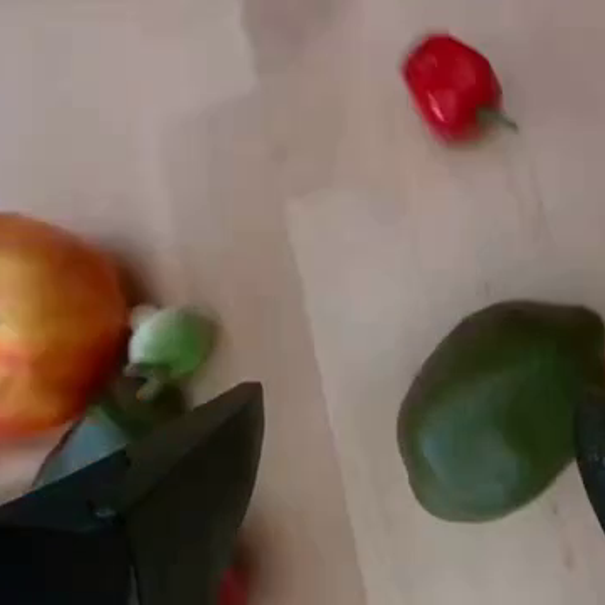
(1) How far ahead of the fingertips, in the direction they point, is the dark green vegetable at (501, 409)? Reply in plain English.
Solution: Along where the gripper points, the separation between its tips and the dark green vegetable at (501, 409) is 0.036 m.
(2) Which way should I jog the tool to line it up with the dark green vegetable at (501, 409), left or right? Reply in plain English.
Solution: To grasp the dark green vegetable at (501, 409), the jaws have to slide right.
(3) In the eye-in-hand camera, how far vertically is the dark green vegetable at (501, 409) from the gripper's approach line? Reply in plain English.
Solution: In the wrist camera image, the vertical offset of the dark green vegetable at (501, 409) from the gripper's pointing line is 0.022 m down.
